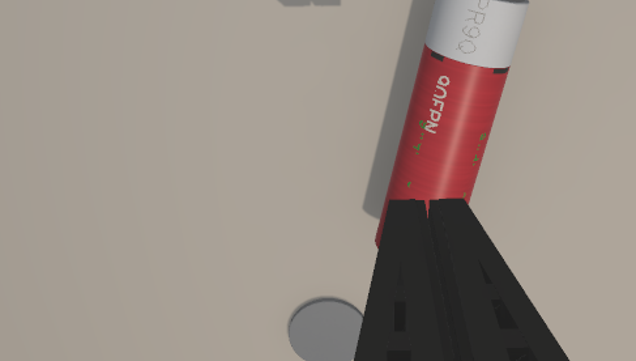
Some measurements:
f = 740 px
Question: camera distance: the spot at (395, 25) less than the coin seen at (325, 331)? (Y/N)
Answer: Y.

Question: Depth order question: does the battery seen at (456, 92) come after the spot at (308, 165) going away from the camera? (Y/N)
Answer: N.

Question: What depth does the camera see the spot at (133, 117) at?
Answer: Around 19.3 centimetres.

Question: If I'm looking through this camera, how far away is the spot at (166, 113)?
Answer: Around 19.2 centimetres.

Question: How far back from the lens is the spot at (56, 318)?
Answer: Around 22.1 centimetres.

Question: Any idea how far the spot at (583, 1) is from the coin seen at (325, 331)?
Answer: Around 11.6 centimetres.

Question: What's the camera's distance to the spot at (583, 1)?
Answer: Around 17.4 centimetres.

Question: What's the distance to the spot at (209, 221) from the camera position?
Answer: Around 20.5 centimetres.

